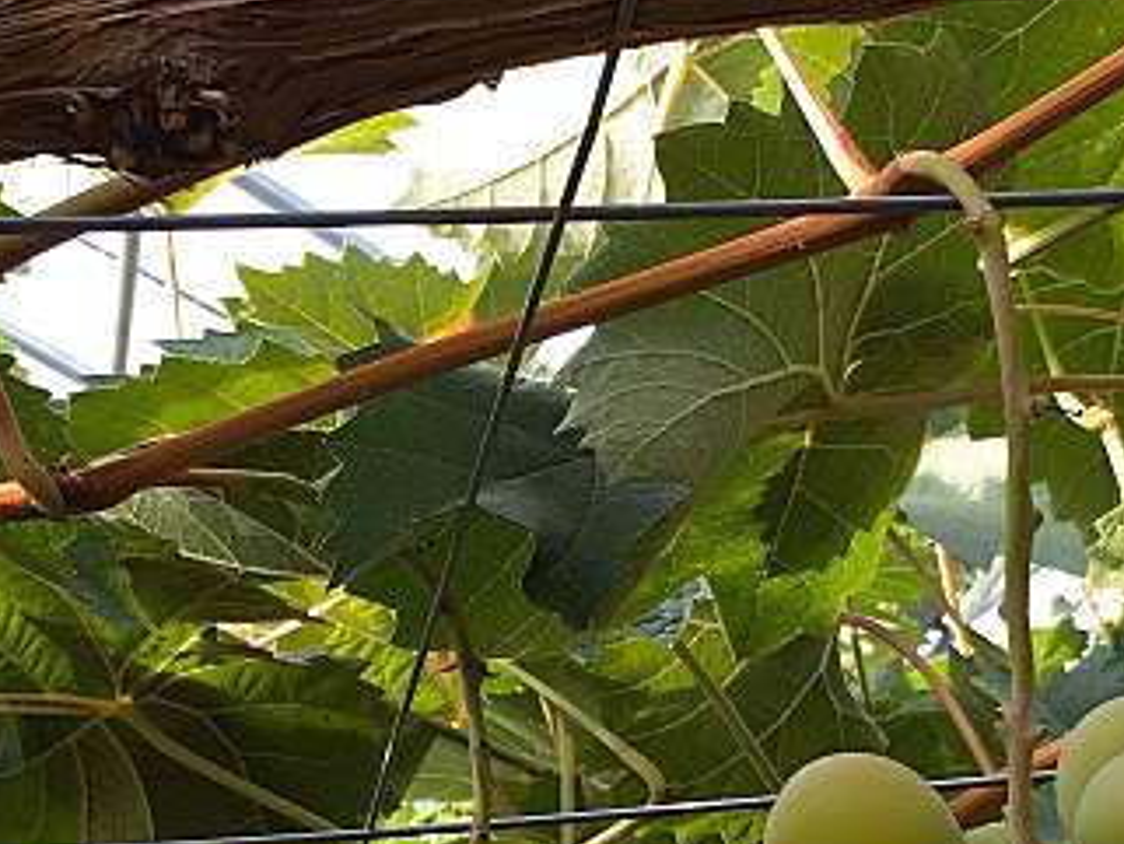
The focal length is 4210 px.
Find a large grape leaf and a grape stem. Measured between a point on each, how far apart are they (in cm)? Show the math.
Large grape leaf: pixel (772, 334), depth: about 96.2 cm
Grape stem: pixel (1013, 495), depth: about 76.4 cm
Gap in the image plane: about 6.0 cm
Depth gap = 96.2 - 76.4 = 19.8 cm
Distance = sqrt(gap in the image plane^2 + depth gap^2) = sqrt(6.0^2 + 19.8^2) = 20.7 cm
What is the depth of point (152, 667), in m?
1.099
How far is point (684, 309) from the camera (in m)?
0.954
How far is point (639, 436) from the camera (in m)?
0.959
